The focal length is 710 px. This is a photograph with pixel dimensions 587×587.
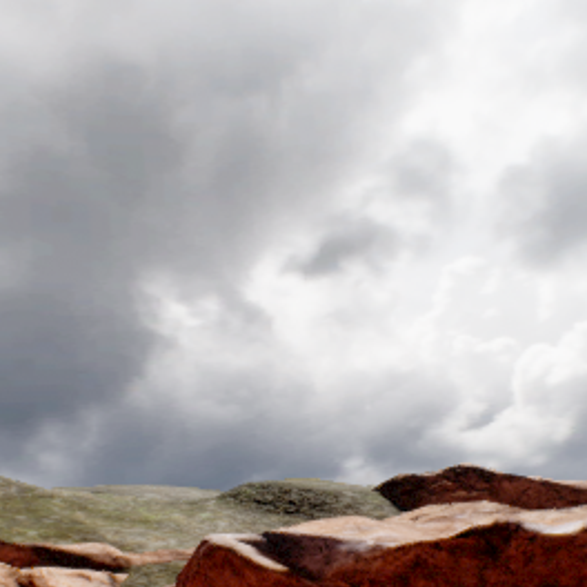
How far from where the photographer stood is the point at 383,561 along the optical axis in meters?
23.2

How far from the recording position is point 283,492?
69573 millimetres

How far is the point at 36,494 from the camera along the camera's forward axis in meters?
66.1

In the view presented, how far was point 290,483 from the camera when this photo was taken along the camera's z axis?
249ft

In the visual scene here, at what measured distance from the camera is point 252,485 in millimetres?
72876

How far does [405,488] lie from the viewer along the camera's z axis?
71.6 m

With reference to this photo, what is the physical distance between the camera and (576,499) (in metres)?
66.1

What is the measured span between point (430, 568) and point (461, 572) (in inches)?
41.8

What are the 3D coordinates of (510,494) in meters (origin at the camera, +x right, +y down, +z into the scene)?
(21.13, 20.13, 66.41)

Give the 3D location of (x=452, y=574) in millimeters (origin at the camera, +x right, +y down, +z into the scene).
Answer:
(5479, 9824, 23013)

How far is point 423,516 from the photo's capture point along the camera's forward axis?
3349cm

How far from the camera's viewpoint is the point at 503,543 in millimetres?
22585

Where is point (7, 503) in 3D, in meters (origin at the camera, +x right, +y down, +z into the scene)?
(-25.22, 19.14, 60.86)
